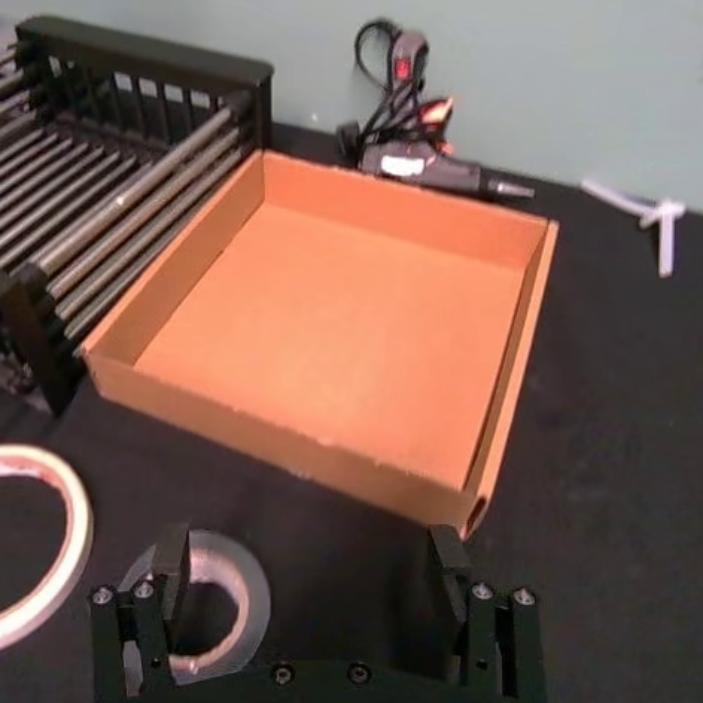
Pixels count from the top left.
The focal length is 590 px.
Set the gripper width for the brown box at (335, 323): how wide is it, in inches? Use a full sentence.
Side to side, the width of the brown box at (335, 323) is about 7.9 in.
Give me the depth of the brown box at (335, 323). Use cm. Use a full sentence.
The brown box at (335, 323) has a depth from the camera of 35.0 cm.
